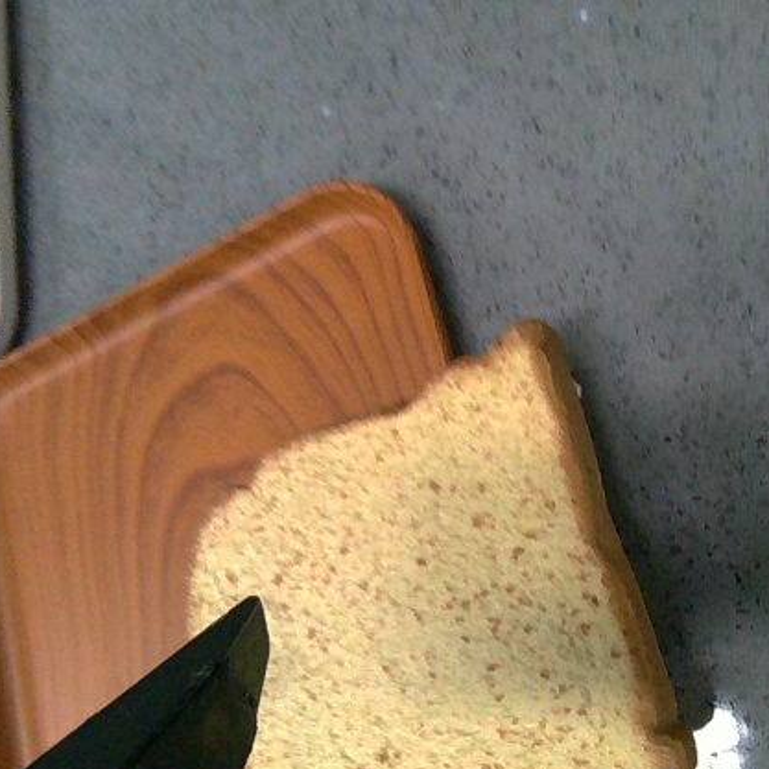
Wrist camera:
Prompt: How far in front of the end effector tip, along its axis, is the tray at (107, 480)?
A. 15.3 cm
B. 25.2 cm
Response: A. 15.3 cm

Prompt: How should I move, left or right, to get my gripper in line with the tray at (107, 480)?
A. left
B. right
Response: A. left

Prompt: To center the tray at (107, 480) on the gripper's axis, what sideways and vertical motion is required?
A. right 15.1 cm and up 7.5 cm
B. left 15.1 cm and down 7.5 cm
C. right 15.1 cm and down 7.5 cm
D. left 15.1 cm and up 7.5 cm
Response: B. left 15.1 cm and down 7.5 cm

